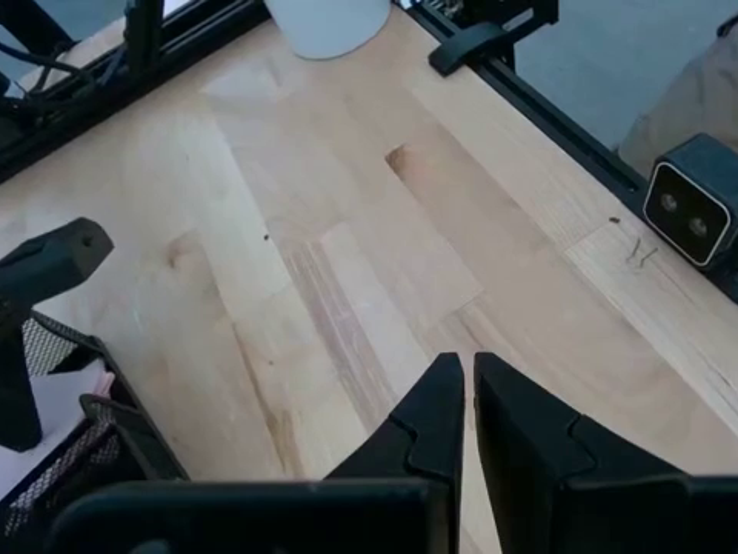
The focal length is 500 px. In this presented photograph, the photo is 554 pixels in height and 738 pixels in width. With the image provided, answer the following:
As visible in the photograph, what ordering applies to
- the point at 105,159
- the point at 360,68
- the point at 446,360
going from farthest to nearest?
the point at 105,159
the point at 360,68
the point at 446,360

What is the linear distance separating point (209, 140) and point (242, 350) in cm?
20.2

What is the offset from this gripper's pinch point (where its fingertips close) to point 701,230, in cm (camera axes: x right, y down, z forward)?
(12.7, -4.1, 9.8)

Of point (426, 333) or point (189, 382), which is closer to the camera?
point (426, 333)

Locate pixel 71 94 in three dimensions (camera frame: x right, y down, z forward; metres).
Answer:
(-0.282, -0.174, 0.502)

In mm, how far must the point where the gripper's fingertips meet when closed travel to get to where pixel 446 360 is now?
10

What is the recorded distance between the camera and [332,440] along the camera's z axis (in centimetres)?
25.7

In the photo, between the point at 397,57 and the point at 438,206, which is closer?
the point at 438,206

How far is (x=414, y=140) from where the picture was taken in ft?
1.128

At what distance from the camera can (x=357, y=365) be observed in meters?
0.273

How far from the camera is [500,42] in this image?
1.181ft

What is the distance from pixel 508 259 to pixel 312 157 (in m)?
0.172

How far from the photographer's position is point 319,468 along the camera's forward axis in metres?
0.252

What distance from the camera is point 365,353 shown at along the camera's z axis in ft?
0.904

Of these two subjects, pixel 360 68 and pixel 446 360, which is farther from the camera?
pixel 360 68

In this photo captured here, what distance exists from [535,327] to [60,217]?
1.314 feet

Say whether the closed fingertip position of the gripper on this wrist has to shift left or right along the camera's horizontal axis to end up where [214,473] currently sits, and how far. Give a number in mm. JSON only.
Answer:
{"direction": "left", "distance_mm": 103}

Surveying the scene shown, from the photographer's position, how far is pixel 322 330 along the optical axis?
29.3 cm

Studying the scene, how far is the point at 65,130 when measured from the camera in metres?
0.491

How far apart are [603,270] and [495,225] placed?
66mm

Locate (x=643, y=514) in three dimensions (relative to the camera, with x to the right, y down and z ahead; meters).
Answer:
(0.023, 0.020, 0.039)

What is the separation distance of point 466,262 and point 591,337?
0.264ft

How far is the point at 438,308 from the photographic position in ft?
0.894

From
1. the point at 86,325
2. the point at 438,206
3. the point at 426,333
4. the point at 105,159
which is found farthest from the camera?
the point at 105,159

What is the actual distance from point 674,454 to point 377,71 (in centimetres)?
33.2

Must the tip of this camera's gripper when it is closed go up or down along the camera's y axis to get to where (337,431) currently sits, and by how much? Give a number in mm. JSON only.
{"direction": "down", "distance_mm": 59}

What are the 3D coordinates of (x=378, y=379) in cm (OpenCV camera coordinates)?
(0.6, 5.4, 26.5)
